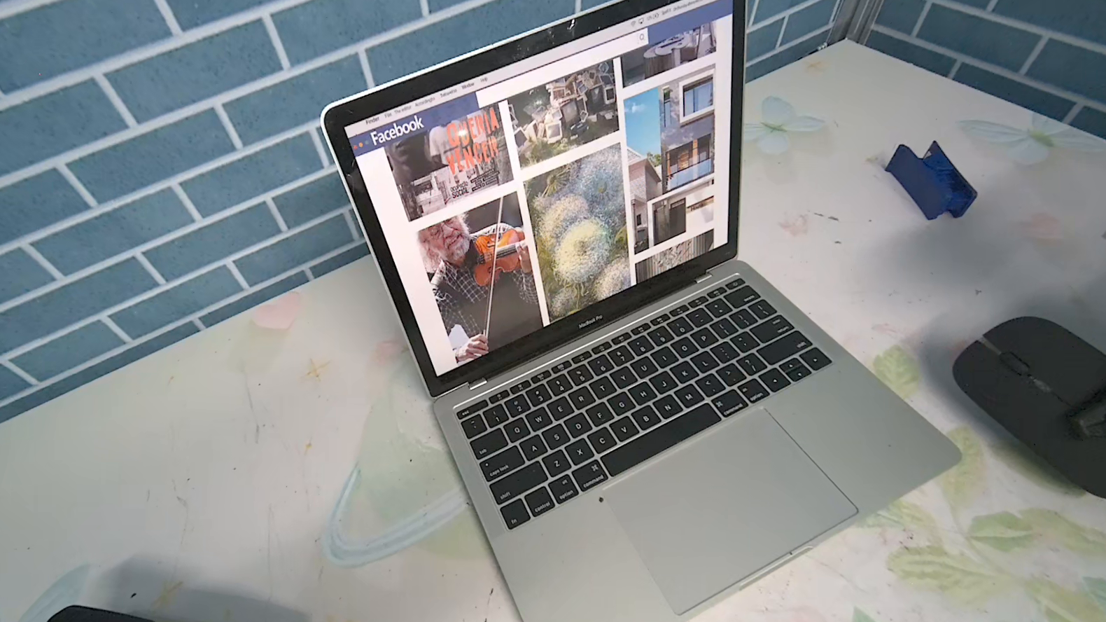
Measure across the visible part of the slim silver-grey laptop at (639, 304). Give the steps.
True size ≈ 34.7 cm
Opposite edges: (524, 35), (757, 577)
Size in pixels = √((757 − 524)² + (577 − 35)²) = 590 px
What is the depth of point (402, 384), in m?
0.42
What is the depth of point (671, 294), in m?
0.41
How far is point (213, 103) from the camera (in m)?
0.38
